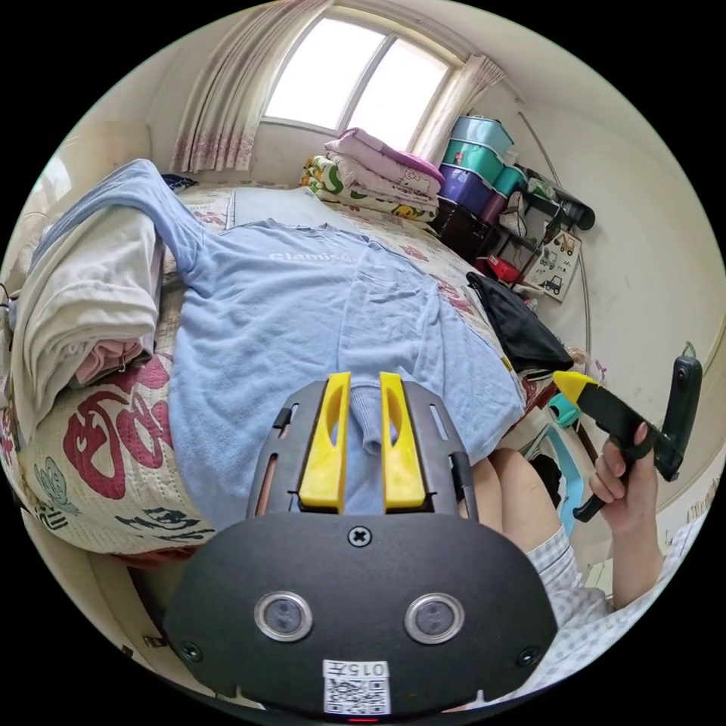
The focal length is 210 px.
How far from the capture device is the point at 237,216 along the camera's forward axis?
22.91 inches

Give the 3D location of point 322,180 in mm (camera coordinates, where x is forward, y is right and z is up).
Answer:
(1112, -293, 1311)

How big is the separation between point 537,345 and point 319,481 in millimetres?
805

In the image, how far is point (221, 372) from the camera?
229 mm

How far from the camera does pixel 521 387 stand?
540mm

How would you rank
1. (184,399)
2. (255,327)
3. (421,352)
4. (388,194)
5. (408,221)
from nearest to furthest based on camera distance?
(184,399), (255,327), (421,352), (388,194), (408,221)

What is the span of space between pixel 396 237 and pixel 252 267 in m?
0.938

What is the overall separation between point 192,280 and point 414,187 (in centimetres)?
172.8

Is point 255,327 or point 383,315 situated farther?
point 383,315

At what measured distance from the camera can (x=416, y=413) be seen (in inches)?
3.64

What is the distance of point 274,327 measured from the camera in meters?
0.304

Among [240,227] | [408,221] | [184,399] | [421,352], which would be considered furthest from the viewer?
[408,221]

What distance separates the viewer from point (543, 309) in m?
1.836

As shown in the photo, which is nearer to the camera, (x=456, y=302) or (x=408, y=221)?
(x=456, y=302)

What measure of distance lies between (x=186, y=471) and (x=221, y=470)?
0.041 meters

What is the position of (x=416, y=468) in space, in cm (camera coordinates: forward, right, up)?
(7.0, 1.9, -3.5)

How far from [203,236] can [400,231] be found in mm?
1215

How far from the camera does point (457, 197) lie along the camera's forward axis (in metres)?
1.583

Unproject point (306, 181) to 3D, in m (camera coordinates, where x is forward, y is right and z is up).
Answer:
(1.313, -0.482, 1.562)

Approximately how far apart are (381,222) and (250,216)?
90.7 cm

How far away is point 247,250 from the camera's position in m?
0.420

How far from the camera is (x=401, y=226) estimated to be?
4.533ft

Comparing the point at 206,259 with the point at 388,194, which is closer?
the point at 206,259
